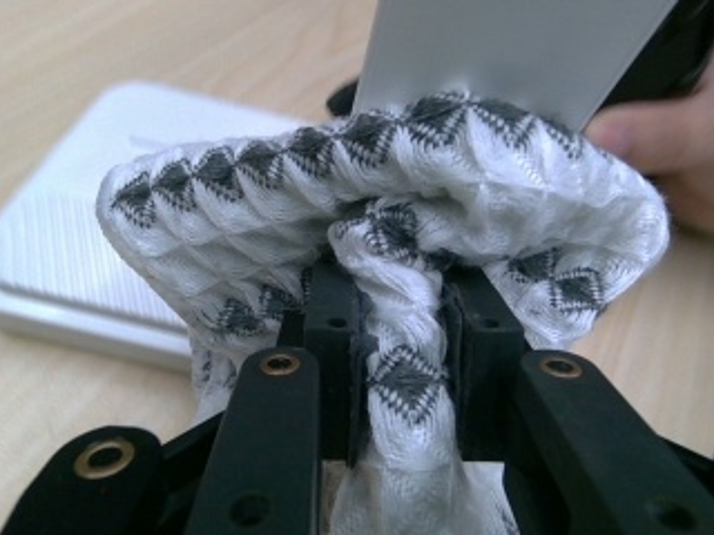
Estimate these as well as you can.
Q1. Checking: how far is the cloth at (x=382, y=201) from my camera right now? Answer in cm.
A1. The cloth at (x=382, y=201) sits about 8.7 centimetres away.

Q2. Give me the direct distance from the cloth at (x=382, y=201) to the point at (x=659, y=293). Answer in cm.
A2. About 18.6 centimetres.

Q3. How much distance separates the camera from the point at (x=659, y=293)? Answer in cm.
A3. About 21.7 centimetres from the camera.

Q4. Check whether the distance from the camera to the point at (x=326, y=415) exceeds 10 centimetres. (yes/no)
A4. No.

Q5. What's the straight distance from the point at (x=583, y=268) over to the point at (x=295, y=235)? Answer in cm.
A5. I get 5.8 centimetres.

